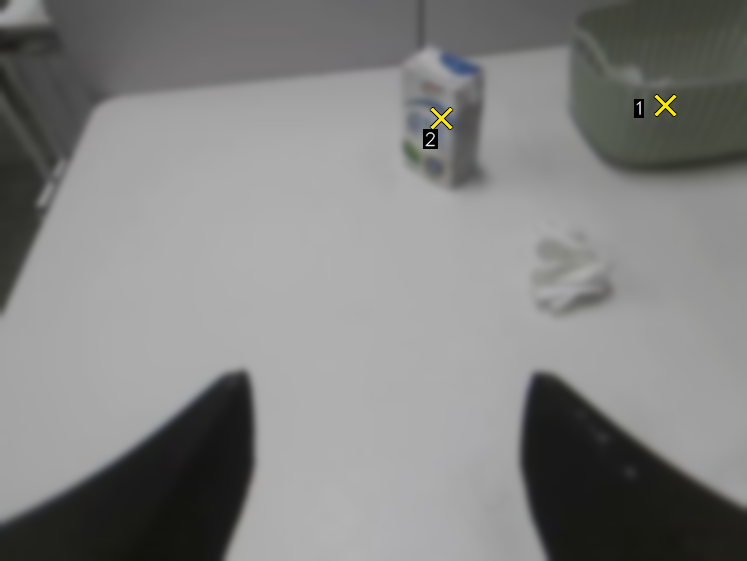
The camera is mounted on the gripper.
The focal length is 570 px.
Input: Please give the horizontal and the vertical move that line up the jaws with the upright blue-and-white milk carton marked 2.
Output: right: 51 millimeters, up: 13 millimeters
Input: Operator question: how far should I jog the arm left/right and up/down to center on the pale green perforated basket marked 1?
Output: right: 227 millimeters, up: 23 millimeters
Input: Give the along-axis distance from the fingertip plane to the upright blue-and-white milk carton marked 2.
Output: 377 millimeters
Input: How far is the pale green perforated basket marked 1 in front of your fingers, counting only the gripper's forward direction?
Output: 373 millimeters
